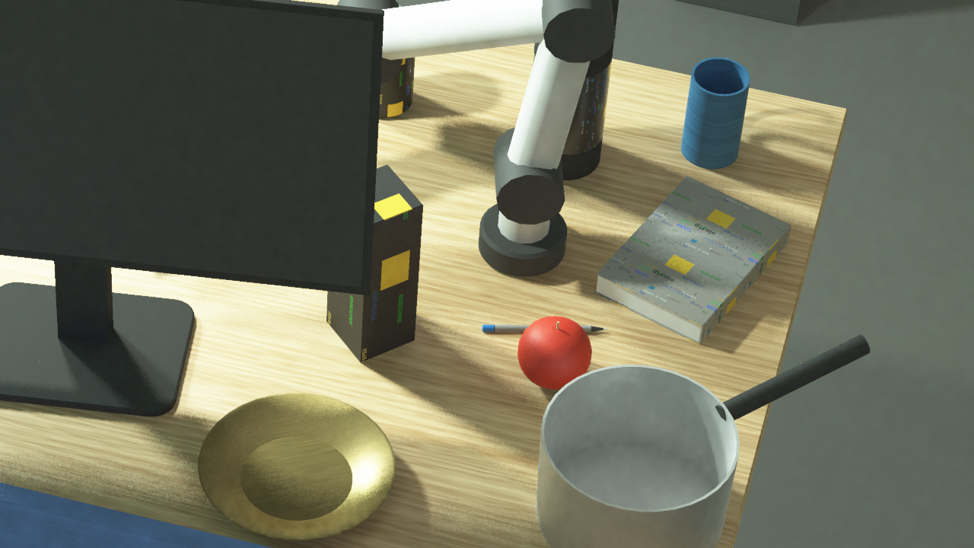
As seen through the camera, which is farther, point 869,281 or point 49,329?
point 869,281

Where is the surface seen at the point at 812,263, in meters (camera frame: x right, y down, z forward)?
(0.504, -0.016, 4.736)

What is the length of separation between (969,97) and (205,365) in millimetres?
2131

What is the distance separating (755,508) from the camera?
4.37 m

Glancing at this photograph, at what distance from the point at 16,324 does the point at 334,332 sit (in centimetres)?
34.0

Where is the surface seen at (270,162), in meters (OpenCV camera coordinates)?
(-0.215, -0.111, 3.038)

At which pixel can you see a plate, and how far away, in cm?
(297, 466), 315.6 cm

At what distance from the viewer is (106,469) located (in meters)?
3.14

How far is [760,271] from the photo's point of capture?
340.2 centimetres

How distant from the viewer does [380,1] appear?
3383 millimetres

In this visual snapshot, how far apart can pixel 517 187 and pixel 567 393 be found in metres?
0.28

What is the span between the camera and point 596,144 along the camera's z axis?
3485 millimetres

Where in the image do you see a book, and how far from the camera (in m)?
(692, 259), 3.377 m

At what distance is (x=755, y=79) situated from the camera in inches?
198.48

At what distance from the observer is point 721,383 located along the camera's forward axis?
328.5 cm

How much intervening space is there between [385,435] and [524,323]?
0.809 ft

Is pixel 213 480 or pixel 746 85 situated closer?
pixel 213 480

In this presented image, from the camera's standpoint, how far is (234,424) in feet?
10.41

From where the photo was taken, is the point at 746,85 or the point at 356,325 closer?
the point at 356,325
